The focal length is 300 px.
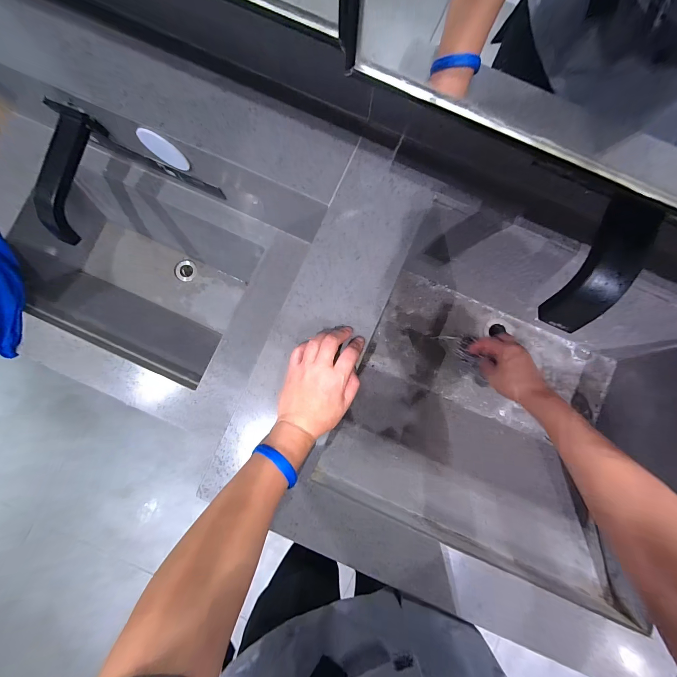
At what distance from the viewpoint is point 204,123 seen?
1.470 ft

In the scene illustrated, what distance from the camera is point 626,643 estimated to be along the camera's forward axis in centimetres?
37.4

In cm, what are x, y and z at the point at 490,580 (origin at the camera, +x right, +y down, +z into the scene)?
(20.1, 32.1, 39.6)

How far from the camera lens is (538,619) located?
15.50 inches

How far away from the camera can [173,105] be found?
453 millimetres

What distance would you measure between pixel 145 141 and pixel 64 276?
0.485 metres

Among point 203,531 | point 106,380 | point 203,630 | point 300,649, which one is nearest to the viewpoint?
point 203,630

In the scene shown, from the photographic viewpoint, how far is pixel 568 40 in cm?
47.3

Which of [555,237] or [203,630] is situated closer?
[203,630]

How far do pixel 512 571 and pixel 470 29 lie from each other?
69.0cm

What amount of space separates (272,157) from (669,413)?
0.743 meters

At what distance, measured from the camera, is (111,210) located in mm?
766

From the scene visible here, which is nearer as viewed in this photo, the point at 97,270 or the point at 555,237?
the point at 555,237

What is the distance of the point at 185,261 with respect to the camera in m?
0.791

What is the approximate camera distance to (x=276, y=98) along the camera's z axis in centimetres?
45.7

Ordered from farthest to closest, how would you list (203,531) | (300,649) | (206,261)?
(206,261), (300,649), (203,531)

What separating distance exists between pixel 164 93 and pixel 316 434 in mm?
553

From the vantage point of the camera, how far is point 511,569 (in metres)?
0.404

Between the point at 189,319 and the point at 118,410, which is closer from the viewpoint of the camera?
the point at 189,319

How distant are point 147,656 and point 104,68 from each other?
73.2 cm

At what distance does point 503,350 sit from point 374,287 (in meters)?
0.218

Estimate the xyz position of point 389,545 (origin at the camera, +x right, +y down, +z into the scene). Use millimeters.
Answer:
(69, 279, 402)

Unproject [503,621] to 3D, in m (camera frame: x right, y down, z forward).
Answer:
(0.213, 0.366, 0.387)
